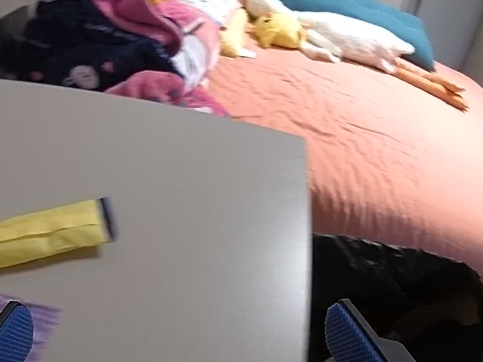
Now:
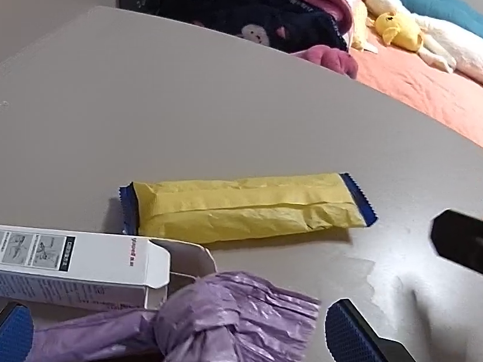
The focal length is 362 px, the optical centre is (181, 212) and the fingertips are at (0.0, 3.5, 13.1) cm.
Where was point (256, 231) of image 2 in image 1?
[9, 259]
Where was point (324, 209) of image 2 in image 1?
[66, 234]
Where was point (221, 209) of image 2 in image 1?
out of view
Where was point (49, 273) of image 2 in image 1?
out of view
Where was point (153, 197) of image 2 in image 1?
out of view
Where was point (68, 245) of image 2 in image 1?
out of view
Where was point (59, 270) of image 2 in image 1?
out of view
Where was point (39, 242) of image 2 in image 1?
out of view
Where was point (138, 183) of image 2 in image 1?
out of view
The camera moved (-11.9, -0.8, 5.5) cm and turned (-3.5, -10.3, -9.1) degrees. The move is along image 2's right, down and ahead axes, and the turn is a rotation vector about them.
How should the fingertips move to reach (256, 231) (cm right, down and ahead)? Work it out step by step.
In image 1: (9, 259)
Lens distortion: too large to triangulate
Depth by eye ≈ 19.1 cm
Right of the camera = (x - centre x) · depth / focal length = (256 - 181) · 19.1 / 362 = 4.0 cm
Down from the camera = (y - centre y) · depth / focal length = (231 - 212) · 19.1 / 362 = 1.0 cm
Offset = (right, down, depth) - fingertips = (4.0, 1.0, 19.1) - (0.0, 3.5, 13.1) = (4.0, -2.5, 6.0) cm
If I closed now, would that point be between the fingertips? no
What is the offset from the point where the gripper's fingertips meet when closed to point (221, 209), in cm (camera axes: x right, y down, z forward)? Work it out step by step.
In image 1: out of view, so can't triangulate
Depth by eye ≈ 18.7 cm
Right of the camera = (x - centre x) · depth / focal length = (221 - 181) · 18.7 / 362 = 2.1 cm
Down from the camera = (y - centre y) · depth / focal length = (209 - 212) · 18.7 / 362 = -0.2 cm
Offset = (right, down, depth) - fingertips = (2.1, -0.2, 18.7) - (0.0, 3.5, 13.1) = (2.1, -3.7, 5.6) cm
If I closed now, would that point be between the fingertips? no
